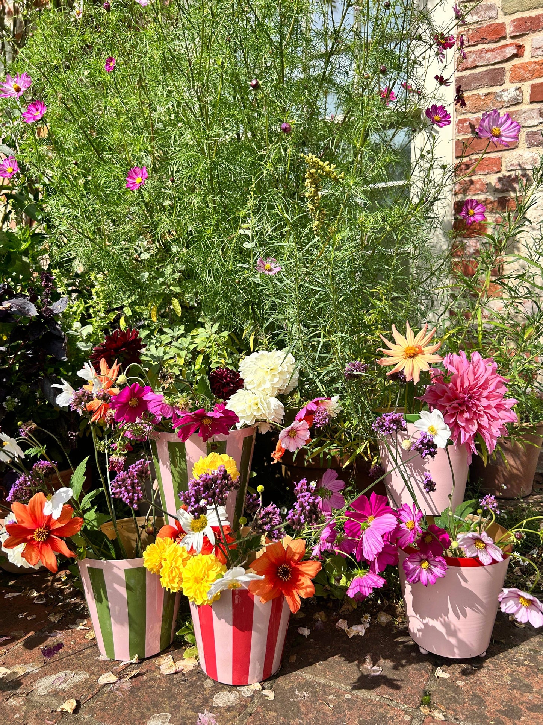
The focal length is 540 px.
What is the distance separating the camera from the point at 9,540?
1.14m

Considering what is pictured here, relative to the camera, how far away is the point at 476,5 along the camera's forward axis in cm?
201

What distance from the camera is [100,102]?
7.12ft

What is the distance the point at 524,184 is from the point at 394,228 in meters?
0.87

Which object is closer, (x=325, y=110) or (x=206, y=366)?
(x=206, y=366)

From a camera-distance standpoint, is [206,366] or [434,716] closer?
[434,716]

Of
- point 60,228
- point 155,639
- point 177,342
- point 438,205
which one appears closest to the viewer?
point 155,639

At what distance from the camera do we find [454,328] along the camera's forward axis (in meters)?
1.86

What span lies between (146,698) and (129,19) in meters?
2.47

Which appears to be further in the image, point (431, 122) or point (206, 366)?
point (431, 122)

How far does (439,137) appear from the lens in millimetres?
2406

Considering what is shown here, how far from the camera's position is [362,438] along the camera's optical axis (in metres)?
1.73

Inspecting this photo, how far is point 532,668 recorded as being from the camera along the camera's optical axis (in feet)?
4.18

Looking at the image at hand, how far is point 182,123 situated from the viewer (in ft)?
6.19

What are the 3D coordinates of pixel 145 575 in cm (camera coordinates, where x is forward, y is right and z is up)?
(128, -30, -50)

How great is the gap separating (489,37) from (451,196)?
66 centimetres

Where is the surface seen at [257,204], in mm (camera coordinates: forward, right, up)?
(1810, -46, 526)

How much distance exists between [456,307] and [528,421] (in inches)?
21.4

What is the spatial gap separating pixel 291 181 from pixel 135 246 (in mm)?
612

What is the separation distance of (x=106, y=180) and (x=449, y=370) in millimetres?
1399

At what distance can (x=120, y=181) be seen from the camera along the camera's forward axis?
1952 millimetres

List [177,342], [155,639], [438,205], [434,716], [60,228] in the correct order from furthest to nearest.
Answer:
[438,205] → [60,228] → [177,342] → [155,639] → [434,716]

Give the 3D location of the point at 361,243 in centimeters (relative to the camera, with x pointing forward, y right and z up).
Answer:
(168, 28, 37)
